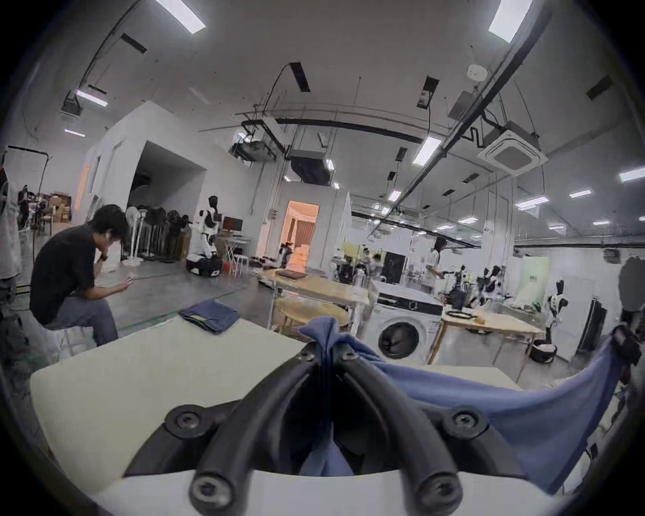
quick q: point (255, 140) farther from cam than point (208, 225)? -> Yes.
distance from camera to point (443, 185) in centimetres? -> 746
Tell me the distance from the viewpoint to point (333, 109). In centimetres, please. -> 473
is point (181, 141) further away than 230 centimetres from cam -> Yes.
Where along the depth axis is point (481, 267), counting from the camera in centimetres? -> 513
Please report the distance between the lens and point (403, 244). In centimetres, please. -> 825
